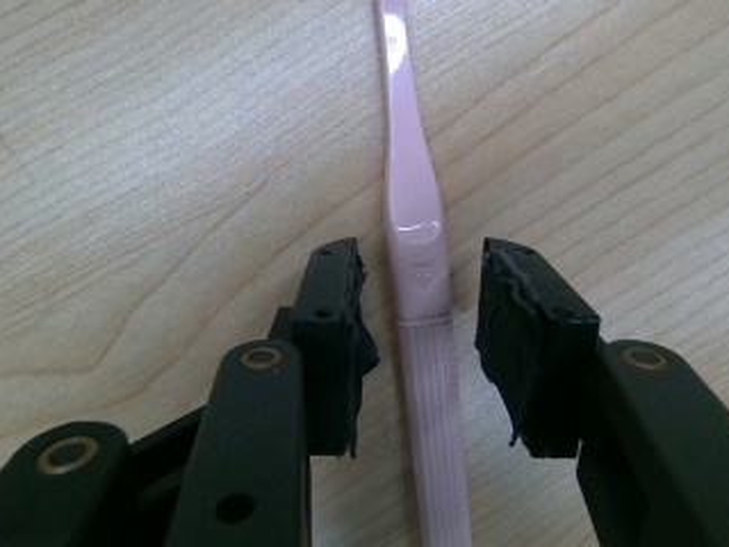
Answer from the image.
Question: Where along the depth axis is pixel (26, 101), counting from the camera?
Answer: Approx. 10.3 centimetres

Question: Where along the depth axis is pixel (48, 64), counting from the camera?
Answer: Approx. 10.2 centimetres

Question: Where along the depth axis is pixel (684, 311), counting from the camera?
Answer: Approx. 11.9 centimetres

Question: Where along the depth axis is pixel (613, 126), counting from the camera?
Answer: Approx. 11.0 centimetres

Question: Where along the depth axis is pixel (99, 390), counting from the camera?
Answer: Approx. 11.5 centimetres

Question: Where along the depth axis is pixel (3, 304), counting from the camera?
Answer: Approx. 11.0 centimetres

